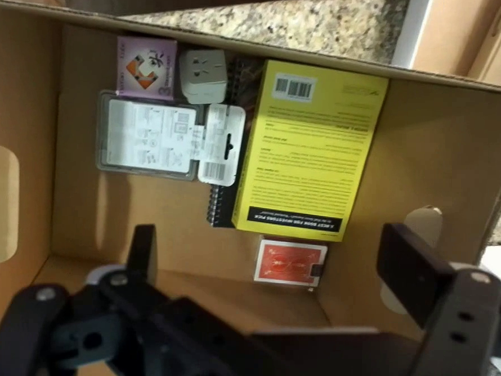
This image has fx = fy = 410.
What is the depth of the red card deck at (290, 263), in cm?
57.8
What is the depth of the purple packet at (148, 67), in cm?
45.3
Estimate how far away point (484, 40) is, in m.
0.493
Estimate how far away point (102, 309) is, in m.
0.111
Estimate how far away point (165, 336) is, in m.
0.088
